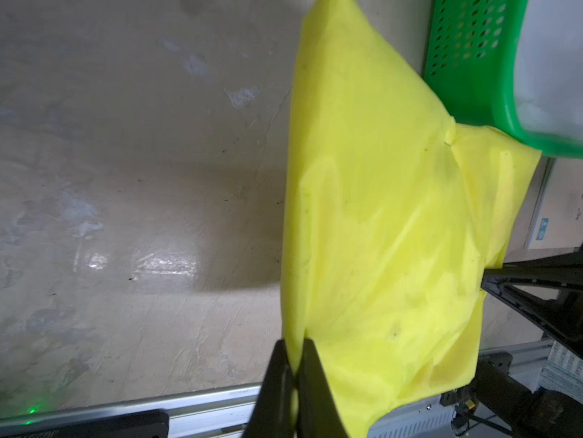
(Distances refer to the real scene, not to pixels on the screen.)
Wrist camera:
spatial distance pixel column 498, row 221 to pixel column 32, row 148: 32.6 centimetres
viewer distance to pixel column 32, row 148: 15.4 centimetres
pixel column 66, row 285 distance to camera: 17.6 centimetres
camera range to pixel column 409, row 42: 24.0 centimetres
range to pixel column 498, row 221: 18.7 centimetres
pixel column 233, row 181 distance to camera: 20.4 centimetres
pixel column 181, row 356 distance from lens: 21.9 centimetres
